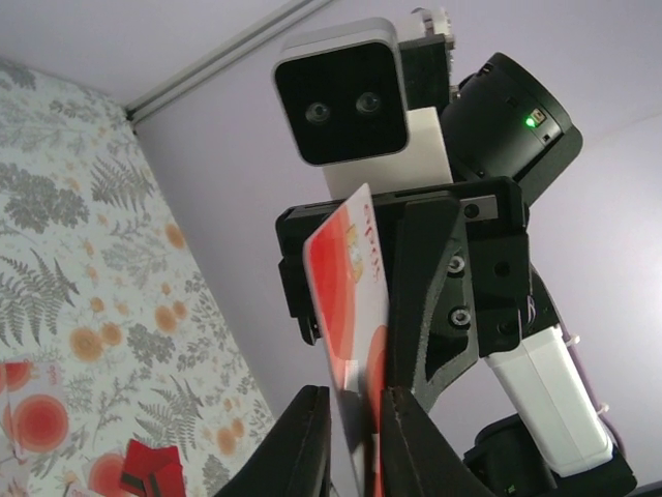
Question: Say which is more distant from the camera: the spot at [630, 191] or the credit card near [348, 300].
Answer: The spot at [630, 191].

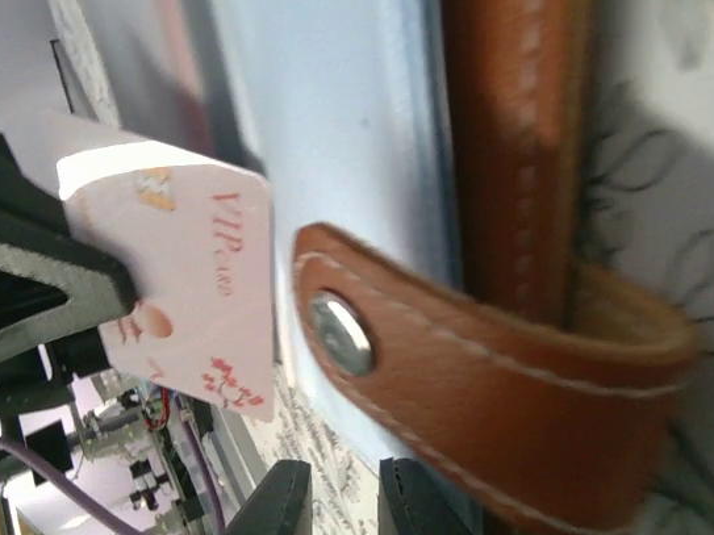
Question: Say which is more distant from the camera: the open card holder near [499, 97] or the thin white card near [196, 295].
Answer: The thin white card.

